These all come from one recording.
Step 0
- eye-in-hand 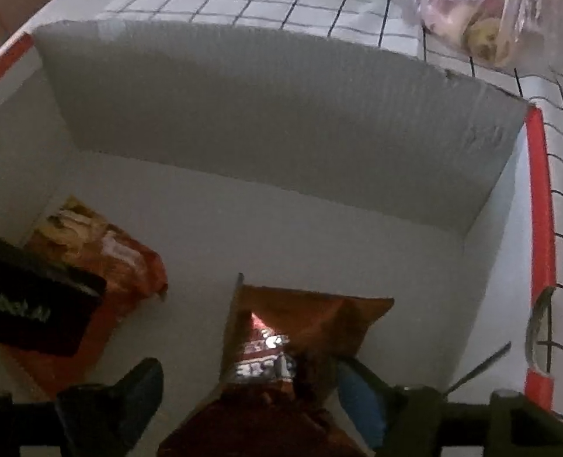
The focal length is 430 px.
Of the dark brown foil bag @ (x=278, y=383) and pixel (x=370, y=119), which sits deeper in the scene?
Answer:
pixel (x=370, y=119)
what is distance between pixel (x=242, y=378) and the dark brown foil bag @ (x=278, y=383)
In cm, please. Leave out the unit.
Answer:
1.4
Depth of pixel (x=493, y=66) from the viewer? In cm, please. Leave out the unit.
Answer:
35.6
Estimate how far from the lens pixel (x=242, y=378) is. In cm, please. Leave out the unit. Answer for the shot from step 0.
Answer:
15.3
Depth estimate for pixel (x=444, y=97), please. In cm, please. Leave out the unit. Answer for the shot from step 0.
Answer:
18.0
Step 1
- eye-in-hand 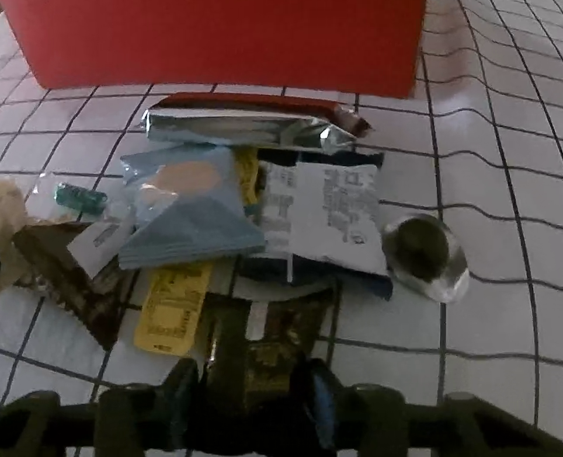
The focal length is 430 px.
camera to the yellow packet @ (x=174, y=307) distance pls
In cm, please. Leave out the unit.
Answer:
17.4
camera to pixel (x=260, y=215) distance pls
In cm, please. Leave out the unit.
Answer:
19.2
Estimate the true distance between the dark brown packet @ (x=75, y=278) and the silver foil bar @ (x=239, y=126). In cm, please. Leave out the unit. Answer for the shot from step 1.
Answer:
10.8
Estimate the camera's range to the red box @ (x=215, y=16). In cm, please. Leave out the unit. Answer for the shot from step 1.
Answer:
23.1
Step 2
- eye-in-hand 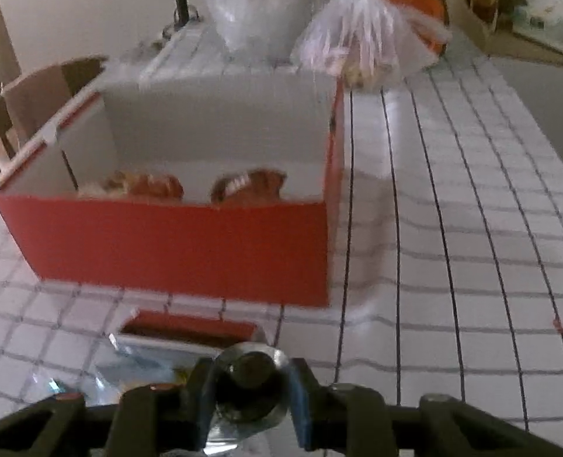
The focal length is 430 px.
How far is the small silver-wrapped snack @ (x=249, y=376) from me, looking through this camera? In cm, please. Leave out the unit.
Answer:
12.7
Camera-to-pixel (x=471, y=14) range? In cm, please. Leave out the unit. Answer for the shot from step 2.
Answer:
75.8
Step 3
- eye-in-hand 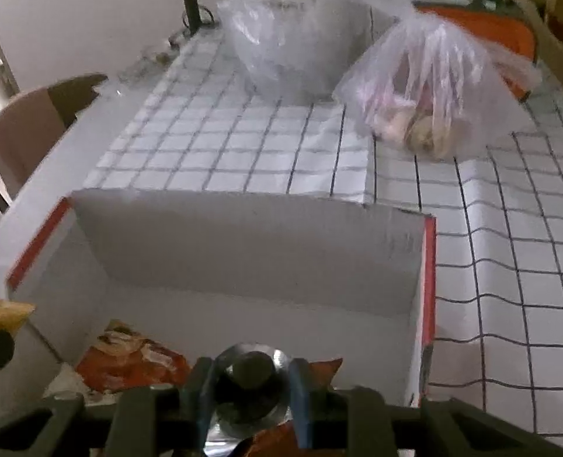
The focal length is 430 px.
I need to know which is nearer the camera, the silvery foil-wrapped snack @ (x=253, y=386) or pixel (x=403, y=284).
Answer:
silvery foil-wrapped snack @ (x=253, y=386)
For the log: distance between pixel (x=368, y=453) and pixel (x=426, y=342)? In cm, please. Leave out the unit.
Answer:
14.9
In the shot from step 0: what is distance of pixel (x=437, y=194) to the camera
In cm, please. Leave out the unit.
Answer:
22.6
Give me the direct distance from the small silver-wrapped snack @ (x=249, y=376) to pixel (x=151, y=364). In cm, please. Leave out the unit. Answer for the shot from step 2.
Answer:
18.1
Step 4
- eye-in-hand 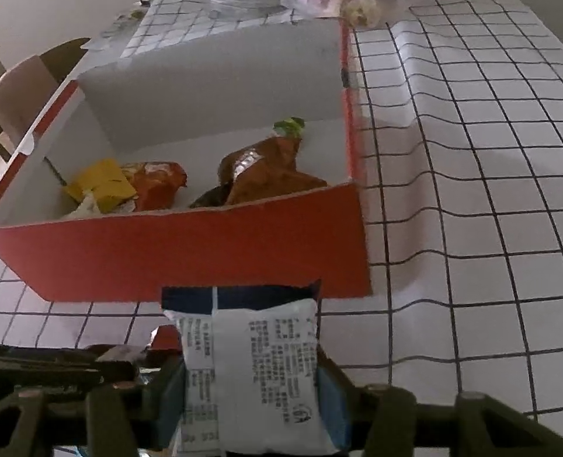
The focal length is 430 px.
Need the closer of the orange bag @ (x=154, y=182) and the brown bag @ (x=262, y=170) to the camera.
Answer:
brown bag
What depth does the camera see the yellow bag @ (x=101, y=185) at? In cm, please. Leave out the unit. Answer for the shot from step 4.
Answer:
35.7
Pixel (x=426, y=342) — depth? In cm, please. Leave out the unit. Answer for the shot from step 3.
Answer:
20.2
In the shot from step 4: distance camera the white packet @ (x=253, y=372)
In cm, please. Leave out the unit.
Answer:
12.9
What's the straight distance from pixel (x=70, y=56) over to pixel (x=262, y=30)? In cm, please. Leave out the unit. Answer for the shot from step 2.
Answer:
75.1
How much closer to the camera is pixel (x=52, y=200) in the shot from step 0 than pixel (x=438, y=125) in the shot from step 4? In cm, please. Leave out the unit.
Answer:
10.4
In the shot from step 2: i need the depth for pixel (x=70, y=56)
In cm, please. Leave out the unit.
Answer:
112.4
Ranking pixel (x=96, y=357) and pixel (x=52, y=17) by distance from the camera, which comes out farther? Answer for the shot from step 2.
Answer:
pixel (x=52, y=17)
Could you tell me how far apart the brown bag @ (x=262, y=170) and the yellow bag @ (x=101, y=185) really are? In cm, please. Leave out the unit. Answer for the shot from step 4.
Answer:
15.2
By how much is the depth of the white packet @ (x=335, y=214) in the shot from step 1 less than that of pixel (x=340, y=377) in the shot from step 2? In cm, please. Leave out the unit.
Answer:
9.0
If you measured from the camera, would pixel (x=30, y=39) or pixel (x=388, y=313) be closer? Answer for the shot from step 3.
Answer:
pixel (x=388, y=313)
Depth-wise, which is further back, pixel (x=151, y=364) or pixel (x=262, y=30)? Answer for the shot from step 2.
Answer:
pixel (x=262, y=30)
